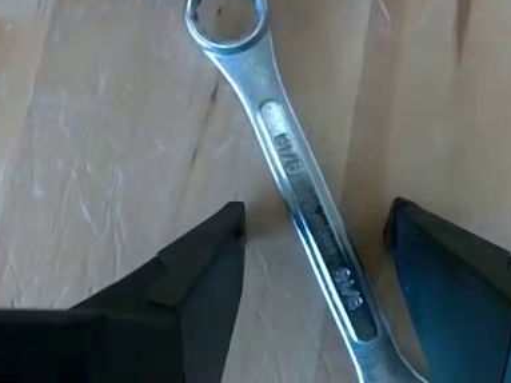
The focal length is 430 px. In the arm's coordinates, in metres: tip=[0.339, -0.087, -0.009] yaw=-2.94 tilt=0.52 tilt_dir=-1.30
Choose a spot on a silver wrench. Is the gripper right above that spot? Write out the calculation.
Silver wrench: at (286, 156)
Going straight down, the gripper lands at: (325, 221)
Offset right in the picture ≈ -0.010 m
Offset up in the picture ≈ 0.016 m
Picture right, in the arm's axes = (cos(yaw), sin(yaw)) = (cos(-2.94), sin(-2.94)) = (-0.980, -0.200)
Picture up, in the arm's axes = (-sin(yaw), cos(yaw)) = (0.200, -0.980)
Move = offset right * picture right + offset up * picture up = -0.010 * (-0.980, -0.200) + 0.016 * (0.200, -0.980) = (0.013, -0.014) m
Target = tip + move = (0.339, -0.087) + (0.013, -0.014) = (0.352, -0.101) m
Length of the move = sqrt(0.013^2 + (-0.014)^2) = 0.019 m
Lined up (within 0.02 m)? 0.019 < 0.02, so yes
